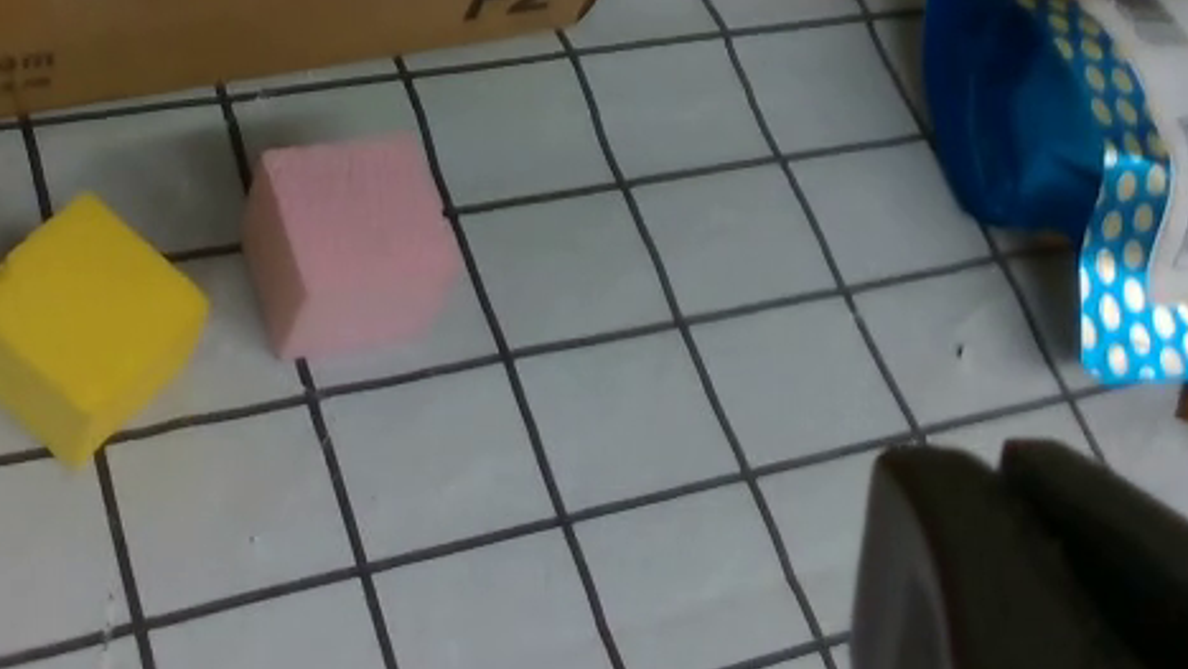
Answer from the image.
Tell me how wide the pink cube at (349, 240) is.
1.9in
